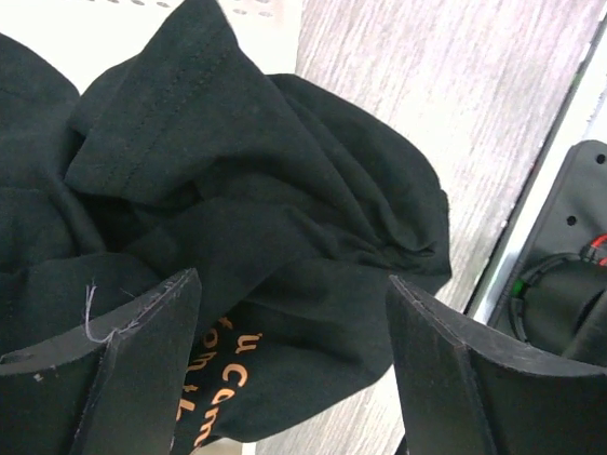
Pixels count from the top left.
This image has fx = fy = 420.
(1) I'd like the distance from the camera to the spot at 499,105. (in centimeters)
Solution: 26.2cm
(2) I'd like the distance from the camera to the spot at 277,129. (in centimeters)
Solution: 15.2cm
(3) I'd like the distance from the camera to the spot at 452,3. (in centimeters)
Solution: 25.8cm
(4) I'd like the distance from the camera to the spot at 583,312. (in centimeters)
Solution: 20.5cm
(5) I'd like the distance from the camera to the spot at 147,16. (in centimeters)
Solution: 25.1cm
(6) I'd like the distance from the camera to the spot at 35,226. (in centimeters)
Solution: 14.7cm
